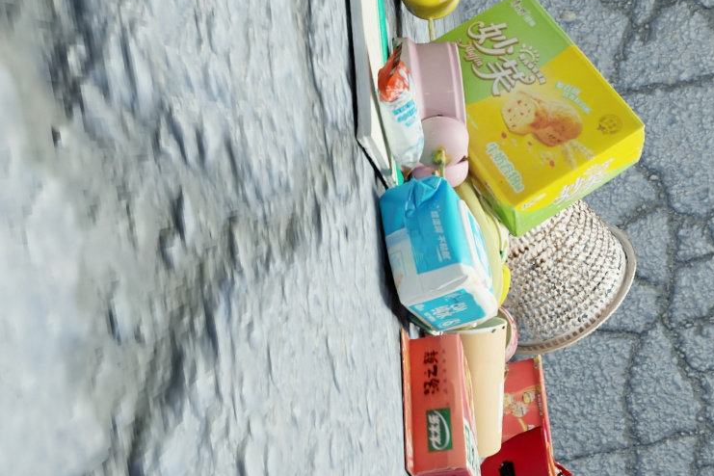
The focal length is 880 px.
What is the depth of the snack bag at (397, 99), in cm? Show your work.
Edges: (388, 57), (414, 167)
Real size ≈ 8.1 cm
Apparent size = √((414 − 388)² + (167 − 57)²) = 113 px
Distance = focal length × real size / apparent size = 880 × 8.1 / 113 = 63.1 cm
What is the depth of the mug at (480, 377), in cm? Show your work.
Edges: (462, 328), (498, 451)
Real size ≈ 12.0 cm
Apparent size = √((498 − 462)² + (451 − 328)²) = 128 px
Distance = focal length × real size / apparent size = 880 × 12.0 / 128 = 82.5 cm
